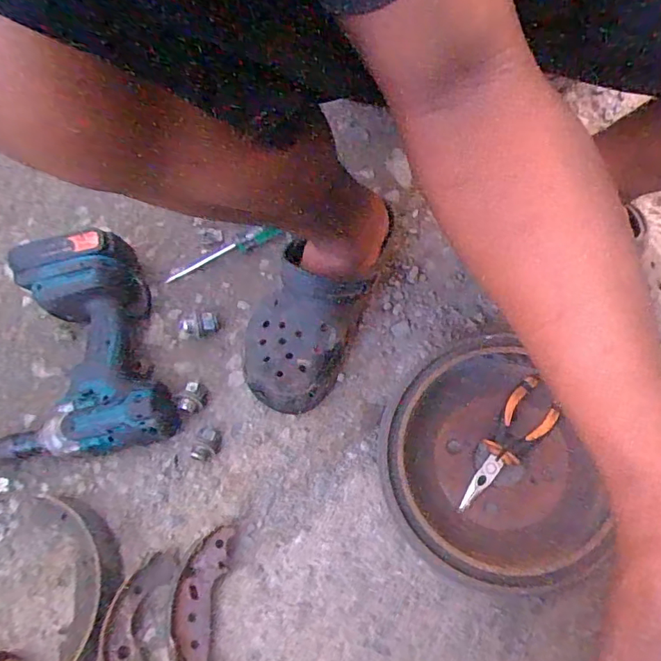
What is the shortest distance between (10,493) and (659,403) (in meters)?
0.61

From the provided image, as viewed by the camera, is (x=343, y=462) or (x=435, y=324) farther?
(x=435, y=324)

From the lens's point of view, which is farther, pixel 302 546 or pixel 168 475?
pixel 168 475

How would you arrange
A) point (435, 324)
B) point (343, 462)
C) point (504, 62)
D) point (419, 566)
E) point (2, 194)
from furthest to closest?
1. point (2, 194)
2. point (435, 324)
3. point (343, 462)
4. point (419, 566)
5. point (504, 62)

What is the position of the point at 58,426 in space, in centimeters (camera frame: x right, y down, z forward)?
(-26.6, 9.7, 51.4)

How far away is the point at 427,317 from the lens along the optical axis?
0.58 meters

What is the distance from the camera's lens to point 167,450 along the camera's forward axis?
1.798 ft

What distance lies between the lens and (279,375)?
0.52m

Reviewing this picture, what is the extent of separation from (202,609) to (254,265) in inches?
14.66

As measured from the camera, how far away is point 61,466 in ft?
1.77

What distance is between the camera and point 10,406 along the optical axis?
580 millimetres

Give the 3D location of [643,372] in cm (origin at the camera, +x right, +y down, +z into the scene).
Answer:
(13.7, 1.8, 20.6)

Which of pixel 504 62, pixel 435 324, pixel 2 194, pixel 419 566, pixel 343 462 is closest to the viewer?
pixel 504 62

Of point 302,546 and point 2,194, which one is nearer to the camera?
point 302,546

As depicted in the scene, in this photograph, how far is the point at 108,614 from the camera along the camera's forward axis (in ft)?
1.50

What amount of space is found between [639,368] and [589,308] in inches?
1.35

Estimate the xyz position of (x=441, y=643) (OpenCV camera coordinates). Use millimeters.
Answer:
(105, 297, 442)

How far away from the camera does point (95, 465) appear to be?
0.55 m

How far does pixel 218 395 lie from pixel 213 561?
0.17m

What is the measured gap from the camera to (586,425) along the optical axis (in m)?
0.21

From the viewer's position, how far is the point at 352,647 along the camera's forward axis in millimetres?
449

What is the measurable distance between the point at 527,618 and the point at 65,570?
460mm

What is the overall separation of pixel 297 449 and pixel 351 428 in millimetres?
62
